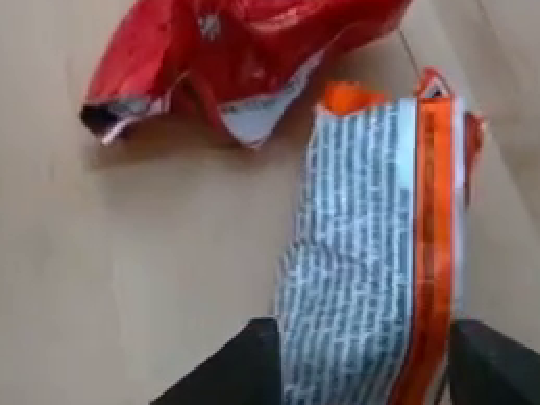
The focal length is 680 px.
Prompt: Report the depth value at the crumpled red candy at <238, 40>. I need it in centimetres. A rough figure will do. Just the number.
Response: 13

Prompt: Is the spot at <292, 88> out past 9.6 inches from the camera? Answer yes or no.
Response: No

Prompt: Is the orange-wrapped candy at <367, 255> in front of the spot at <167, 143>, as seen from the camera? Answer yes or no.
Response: Yes

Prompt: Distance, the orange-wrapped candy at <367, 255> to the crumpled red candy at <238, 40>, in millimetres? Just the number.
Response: 52

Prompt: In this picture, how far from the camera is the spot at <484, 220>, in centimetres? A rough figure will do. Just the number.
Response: 14

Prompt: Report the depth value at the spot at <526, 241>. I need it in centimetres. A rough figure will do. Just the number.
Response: 14

